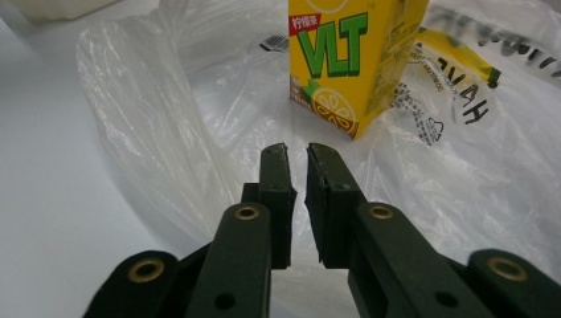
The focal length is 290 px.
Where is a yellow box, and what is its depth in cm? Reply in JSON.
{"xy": [351, 35], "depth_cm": 14.5}
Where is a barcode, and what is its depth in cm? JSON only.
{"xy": [275, 43], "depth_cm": 26.4}
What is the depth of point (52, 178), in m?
0.192
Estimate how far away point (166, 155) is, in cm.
20.1
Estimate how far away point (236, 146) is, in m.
0.198
